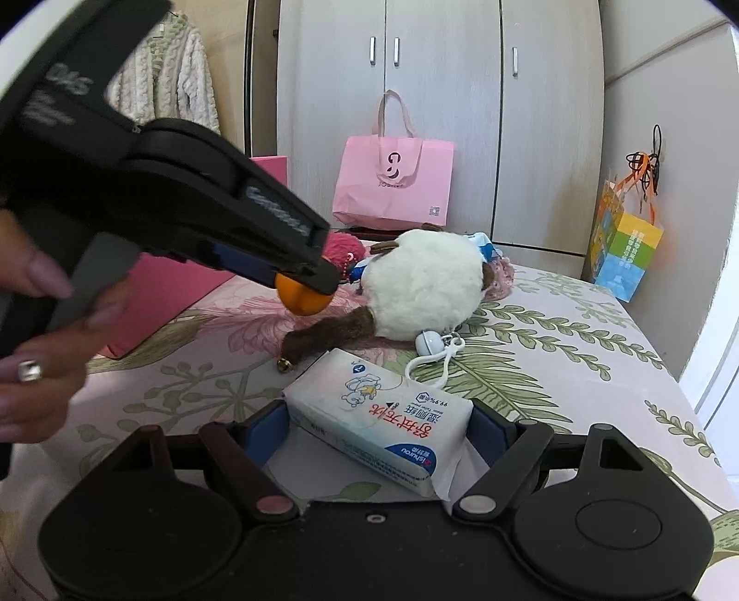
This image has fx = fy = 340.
Comparing the spot at pixel (x=297, y=72) and the spot at pixel (x=110, y=306), the smaller distance from the camera belongs to the spot at pixel (x=110, y=306).
Comparing the spot at pixel (x=438, y=454) and the spot at pixel (x=586, y=447), the smaller distance from the camera belongs to the spot at pixel (x=586, y=447).
Comparing the spot at pixel (x=94, y=229) and the spot at pixel (x=511, y=165), the smaller distance from the camera belongs to the spot at pixel (x=94, y=229).
The distance of the spot at pixel (x=586, y=447) from the spot at pixel (x=456, y=44) is about 1108 millimeters.
Relative to the camera, the spot at pixel (x=456, y=44) sits at a depth of 736 millimeters.
